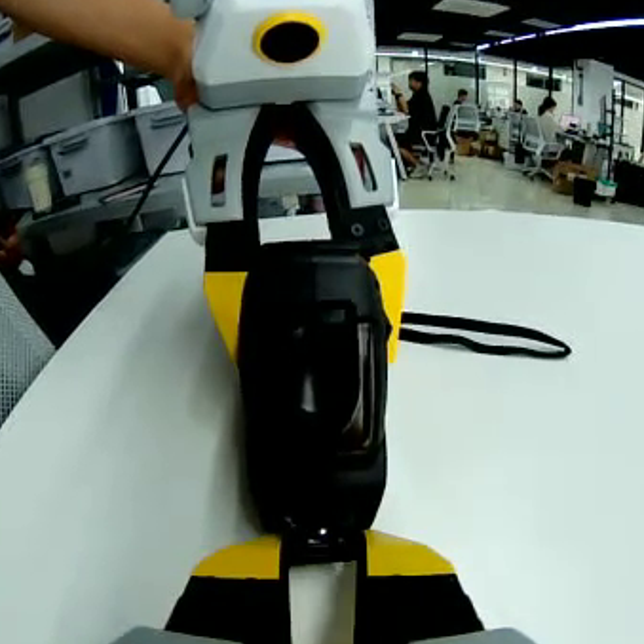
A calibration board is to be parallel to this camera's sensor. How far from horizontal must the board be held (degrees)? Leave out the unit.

59

